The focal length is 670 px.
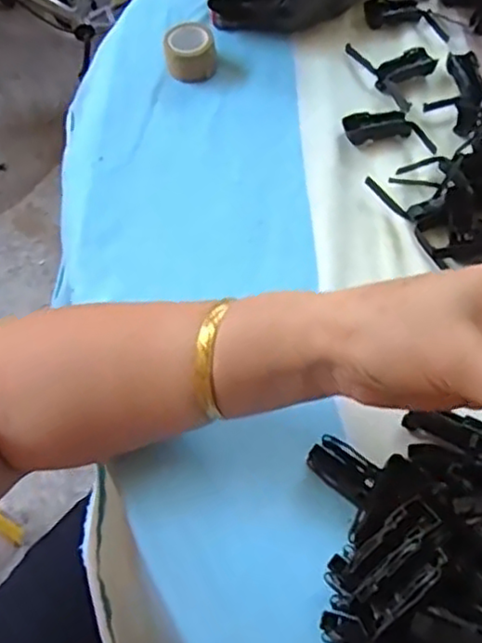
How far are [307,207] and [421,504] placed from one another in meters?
0.211

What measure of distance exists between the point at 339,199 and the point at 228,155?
8.4cm

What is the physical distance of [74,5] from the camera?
5.021 ft

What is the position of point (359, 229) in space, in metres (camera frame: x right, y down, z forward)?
(0.077, -0.059, 0.425)

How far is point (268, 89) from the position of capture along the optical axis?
0.499m

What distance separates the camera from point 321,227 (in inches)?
16.93

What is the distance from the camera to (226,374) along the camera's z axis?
28.8 centimetres

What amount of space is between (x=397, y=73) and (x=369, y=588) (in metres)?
0.359

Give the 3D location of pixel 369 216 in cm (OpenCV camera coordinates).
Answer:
(8.4, -6.8, 42.8)

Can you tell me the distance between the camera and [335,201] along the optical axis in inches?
17.30

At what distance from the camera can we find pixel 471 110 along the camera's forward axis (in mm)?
462

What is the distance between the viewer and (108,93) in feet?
1.653

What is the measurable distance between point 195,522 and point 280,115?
0.290m

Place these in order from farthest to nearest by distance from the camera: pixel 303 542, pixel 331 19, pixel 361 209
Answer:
pixel 331 19 → pixel 361 209 → pixel 303 542

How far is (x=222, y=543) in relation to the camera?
0.350m

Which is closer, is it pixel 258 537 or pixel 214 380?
pixel 214 380

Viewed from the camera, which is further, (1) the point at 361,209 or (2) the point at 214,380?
(1) the point at 361,209

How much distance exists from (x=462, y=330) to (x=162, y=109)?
0.325 m

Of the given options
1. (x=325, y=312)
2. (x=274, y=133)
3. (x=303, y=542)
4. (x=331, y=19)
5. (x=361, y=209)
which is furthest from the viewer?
(x=331, y=19)

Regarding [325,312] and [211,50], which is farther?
[211,50]

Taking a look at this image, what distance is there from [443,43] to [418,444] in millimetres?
342

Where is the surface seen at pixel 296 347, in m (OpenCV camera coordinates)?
(0.023, 0.010, 0.269)

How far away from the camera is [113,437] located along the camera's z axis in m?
0.335
